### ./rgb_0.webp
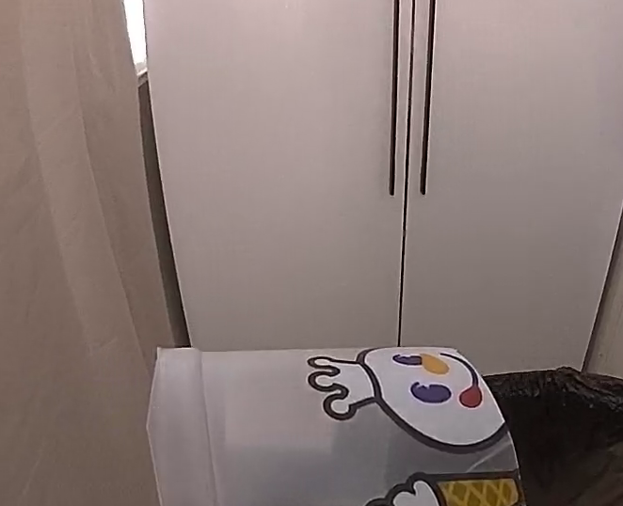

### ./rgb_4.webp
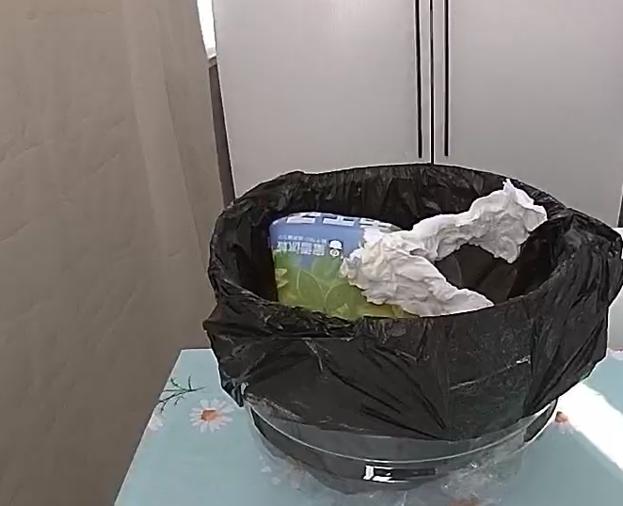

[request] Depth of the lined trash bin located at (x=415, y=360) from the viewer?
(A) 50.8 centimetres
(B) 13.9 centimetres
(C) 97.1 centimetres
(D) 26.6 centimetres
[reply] D
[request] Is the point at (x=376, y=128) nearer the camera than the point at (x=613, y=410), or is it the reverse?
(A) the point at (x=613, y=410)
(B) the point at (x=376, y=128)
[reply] A
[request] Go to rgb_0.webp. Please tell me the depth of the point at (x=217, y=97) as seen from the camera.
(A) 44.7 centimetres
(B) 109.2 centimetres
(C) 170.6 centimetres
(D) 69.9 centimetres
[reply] B
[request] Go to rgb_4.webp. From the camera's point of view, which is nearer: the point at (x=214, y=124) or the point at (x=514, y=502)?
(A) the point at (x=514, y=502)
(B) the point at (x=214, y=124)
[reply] A
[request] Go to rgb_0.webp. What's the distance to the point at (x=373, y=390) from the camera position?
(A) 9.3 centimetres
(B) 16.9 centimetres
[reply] A
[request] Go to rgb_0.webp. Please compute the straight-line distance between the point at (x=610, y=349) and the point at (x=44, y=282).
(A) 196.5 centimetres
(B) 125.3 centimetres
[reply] B
